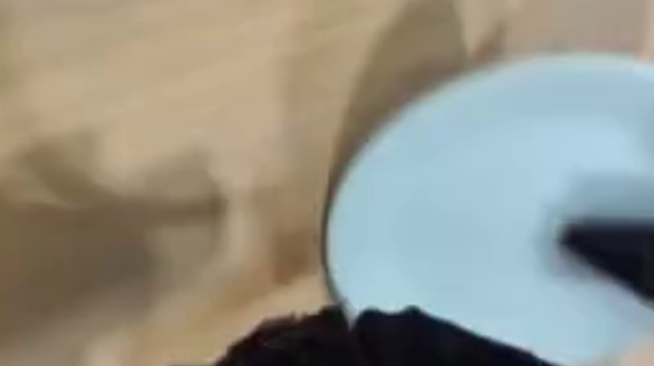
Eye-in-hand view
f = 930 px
point x=187, y=11 range from camera - 192mm
depth excess of point x=637, y=21 over point x=614, y=87 - 194mm
point-to-point distance point x=271, y=156–point x=209, y=362 - 59mm
camera range to point x=232, y=331 - 256mm
point x=271, y=156 range from camera - 240mm
depth to point x=614, y=143 - 272mm
measured distance point x=637, y=21 to point x=187, y=11 - 306mm
point x=209, y=362 camera depth - 251mm
